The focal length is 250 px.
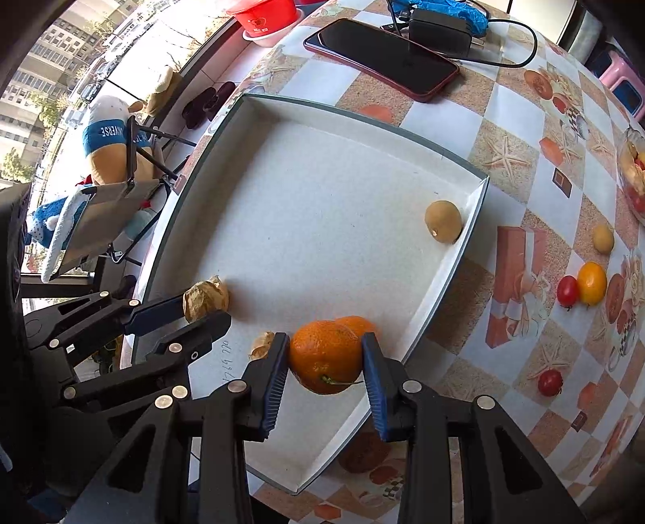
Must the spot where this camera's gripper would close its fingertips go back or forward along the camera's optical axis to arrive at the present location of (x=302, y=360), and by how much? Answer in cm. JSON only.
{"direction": "back", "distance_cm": 2.9}

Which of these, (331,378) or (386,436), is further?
(331,378)

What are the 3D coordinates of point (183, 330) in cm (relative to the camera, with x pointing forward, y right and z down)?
(11.3, -7.4, 2.9)

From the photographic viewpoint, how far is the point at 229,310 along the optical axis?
18.9 cm

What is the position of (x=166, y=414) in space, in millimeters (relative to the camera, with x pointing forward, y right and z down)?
(57, -49, 43)

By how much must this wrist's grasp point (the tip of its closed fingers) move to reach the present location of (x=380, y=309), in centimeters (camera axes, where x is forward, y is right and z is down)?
(3.6, 3.6, -1.4)

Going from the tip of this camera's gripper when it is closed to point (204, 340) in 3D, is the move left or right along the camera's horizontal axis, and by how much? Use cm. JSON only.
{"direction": "left", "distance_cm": 6.6}

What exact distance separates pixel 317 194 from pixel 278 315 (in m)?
0.093

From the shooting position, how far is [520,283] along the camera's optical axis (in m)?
0.143

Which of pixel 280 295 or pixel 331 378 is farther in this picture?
pixel 280 295

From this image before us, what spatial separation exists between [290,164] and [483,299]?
17.8 centimetres

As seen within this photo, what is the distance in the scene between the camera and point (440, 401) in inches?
2.61

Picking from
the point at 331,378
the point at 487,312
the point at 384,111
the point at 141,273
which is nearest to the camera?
the point at 331,378

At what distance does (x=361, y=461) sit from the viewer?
0.165 meters

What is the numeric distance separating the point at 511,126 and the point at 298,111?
0.610 feet

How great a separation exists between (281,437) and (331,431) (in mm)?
46

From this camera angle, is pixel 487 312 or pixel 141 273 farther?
pixel 141 273

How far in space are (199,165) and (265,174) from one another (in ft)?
0.185

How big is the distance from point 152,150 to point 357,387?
0.867 m

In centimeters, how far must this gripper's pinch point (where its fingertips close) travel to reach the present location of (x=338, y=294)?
4.8

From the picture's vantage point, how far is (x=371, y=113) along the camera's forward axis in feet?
0.567

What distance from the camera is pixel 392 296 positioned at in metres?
0.163

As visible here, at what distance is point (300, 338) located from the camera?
0.349 feet

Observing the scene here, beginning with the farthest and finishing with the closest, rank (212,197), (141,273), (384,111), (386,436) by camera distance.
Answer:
(141,273)
(212,197)
(384,111)
(386,436)

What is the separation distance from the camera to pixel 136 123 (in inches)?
18.10

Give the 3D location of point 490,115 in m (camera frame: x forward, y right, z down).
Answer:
(0.147, 0.145, -0.141)

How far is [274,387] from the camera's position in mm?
83
